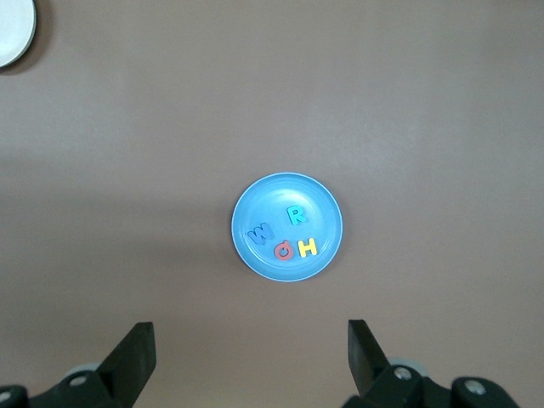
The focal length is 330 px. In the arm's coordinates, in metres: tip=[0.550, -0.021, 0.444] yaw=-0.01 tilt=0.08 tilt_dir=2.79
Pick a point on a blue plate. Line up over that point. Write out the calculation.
Blue plate: at (286, 217)
Spot straight below the gripper: (284, 216)
Gap right in the picture ≈ 0.003 m
Gap up in the picture ≈ -0.002 m
Picture right, in the arm's axes = (cos(yaw), sin(yaw)) = (cos(-0.01), sin(-0.01)) = (1.000, -0.010)
Picture up, in the arm's axes = (-sin(yaw), cos(yaw)) = (0.010, 1.000)
Move = gap right · picture right + gap up · picture up = 0.003 · (1.000, -0.010) + (-0.002) · (0.010, 1.000) = (0.003, -0.002) m
Goal = tip + move = (0.550, -0.021) + (0.003, -0.002) = (0.553, -0.023) m
Length of the move = √(0.003² + (-0.002)²) = 0.004 m
Lined up already (within 0.02 m)? 0.004 < 0.02, so yes
